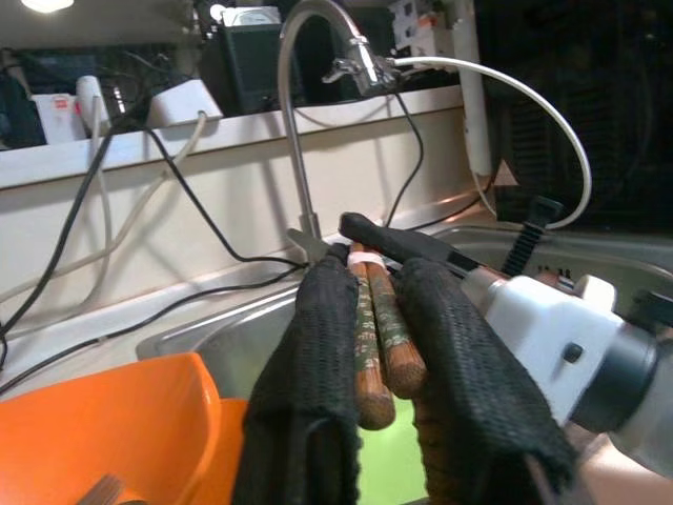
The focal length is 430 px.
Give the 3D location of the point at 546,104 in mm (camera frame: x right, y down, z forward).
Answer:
(228, -165, 469)

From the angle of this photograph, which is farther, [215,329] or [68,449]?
[215,329]

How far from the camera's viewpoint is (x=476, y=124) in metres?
0.699

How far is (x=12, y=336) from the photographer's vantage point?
0.493 m

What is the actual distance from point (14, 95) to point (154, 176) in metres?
0.177

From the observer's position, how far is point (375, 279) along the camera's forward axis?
0.122 meters

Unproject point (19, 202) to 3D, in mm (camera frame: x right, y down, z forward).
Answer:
(-368, -57, 479)

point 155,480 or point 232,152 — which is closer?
point 155,480

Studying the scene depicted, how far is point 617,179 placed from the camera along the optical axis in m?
0.543

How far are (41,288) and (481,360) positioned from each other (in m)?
0.503

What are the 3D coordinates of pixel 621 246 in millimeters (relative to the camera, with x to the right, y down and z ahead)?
(345, -7, 518)

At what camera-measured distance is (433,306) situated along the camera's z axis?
0.075 meters

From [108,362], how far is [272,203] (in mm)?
306

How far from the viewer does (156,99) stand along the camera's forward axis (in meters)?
0.504

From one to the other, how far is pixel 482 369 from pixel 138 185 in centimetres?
56.7

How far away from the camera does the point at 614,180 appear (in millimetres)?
546

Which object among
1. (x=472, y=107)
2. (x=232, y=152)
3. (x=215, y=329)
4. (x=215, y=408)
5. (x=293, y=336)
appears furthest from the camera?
(x=472, y=107)

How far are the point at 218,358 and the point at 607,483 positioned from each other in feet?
1.267

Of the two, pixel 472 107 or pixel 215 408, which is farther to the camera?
pixel 472 107

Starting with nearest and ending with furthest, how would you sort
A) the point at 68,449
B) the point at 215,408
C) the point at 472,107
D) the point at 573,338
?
1. the point at 573,338
2. the point at 215,408
3. the point at 68,449
4. the point at 472,107

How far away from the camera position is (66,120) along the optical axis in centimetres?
52.3

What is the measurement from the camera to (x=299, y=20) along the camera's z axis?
48.4 cm

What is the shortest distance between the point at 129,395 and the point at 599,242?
1.803ft
